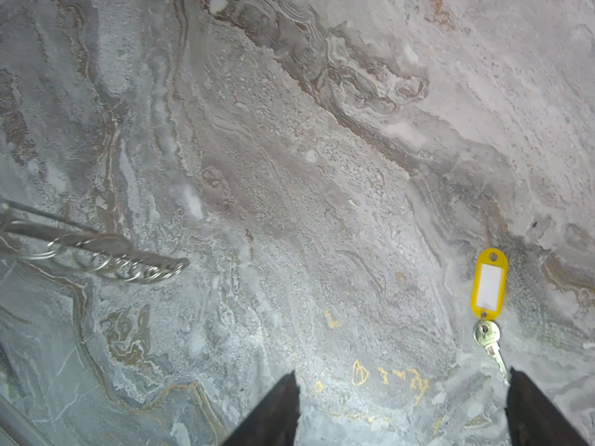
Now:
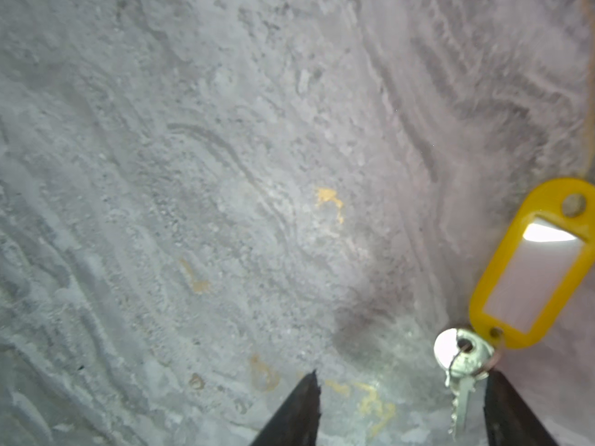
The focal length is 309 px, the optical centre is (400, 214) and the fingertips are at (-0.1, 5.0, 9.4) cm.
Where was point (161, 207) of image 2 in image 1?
[323, 285]
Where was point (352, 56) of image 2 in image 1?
[411, 226]
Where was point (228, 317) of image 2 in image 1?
[345, 340]
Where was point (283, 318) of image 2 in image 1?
[374, 336]
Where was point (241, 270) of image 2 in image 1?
[357, 312]
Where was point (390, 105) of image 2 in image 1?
[424, 241]
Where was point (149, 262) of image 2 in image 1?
[309, 314]
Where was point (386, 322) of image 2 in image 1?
[424, 331]
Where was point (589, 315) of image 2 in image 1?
[504, 316]
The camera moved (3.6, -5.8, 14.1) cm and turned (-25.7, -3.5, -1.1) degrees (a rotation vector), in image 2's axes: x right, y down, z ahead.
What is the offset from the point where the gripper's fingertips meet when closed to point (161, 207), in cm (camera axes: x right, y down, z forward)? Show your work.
In image 1: (323, 285)
Lens distortion: small
Corrected for the turn = (323, 285) rotated by (25.7, 3.5, 1.1) degrees = (343, 143)
Disparity in x = 343 − 161 = 182 px
Pixels from centre = 343 − 400 = -57 px
Depth = (focal length × move right − pixels from centre × move ahead) ÷ disparity = (309 × 3.6 − (-57) × 14.1) ÷ 182 = (1112.4 − (-803.7)) ÷ 182 = 1916.1 ÷ 182 = 10.5 cm
Right of the camera = (x − centre x) × depth ÷ focal length = (161 − 400) × 10.5 ÷ 309 = -8.1 cm
Down from the camera = (y − centre y) × depth ÷ focal length = (207 − 214) × 10.5 ÷ 309 = -0.2 cm
Offset = (right, down, depth) − fingertips = (-8.1, -0.2, 10.5) − (-0.1, 5.0, 9.4) = (-8.0, -5.2, 1.1) cm
Between the fingers? no
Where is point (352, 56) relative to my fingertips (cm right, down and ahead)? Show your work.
In image 1: (411, 226)
Lens distortion: small
Corrected for the turn = (411, 226) rotated by (25.7, 3.5, 1.1) degrees = (433, 80)
Disparity in x = 433 − 352 = 81 px
Pixels from centre = 433 − 400 = 33 px
Depth = (focal length × move right − pixels from centre × move ahead) ÷ disparity = (309 × 3.6 − 33 × 14.1) ÷ 81 = (1112.4 − 465.3) ÷ 81 = 647.1 ÷ 81 = 8.0 cm
Right of the camera ≈ -1.3 cm
Down from the camera ≈ -3.8 cm
Offset = (right, down, depth) − fingertips = (-1.3, -3.8, 8.0) − (-0.1, 5.0, 9.4) = (-1.2, -8.8, -1.4) cm
Between the fingers? no
